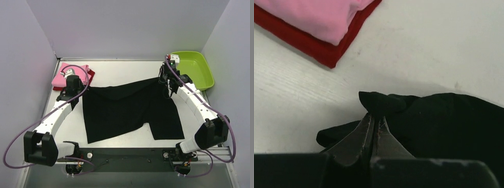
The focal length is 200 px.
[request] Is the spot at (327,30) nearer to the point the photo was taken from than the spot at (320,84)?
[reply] yes
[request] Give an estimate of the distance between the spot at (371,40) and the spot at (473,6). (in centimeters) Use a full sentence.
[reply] The straight-line distance between the spot at (371,40) and the spot at (473,6) is 23.2 cm.
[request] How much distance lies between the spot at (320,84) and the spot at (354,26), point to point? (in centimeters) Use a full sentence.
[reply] The segment joining the spot at (320,84) and the spot at (354,26) has a length of 9.3 cm.
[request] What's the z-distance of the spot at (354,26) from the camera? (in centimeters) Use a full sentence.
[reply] Seen from the camera, the spot at (354,26) lies at a depth of 27.9 cm.
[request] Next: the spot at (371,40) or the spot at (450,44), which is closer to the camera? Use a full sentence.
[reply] Out of the spot at (371,40) and the spot at (450,44), closest to the camera is the spot at (371,40).
